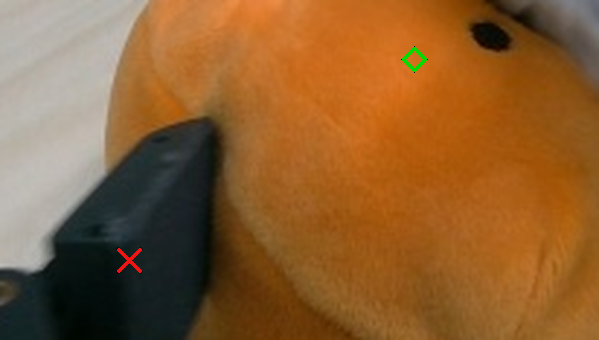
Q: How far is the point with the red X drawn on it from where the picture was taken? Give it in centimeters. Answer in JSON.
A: {"result_cm": 6.6}
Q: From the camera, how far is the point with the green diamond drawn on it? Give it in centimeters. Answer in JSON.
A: {"result_cm": 8.0}
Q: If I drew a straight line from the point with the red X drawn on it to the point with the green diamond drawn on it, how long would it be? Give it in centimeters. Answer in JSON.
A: {"result_cm": 4.1}
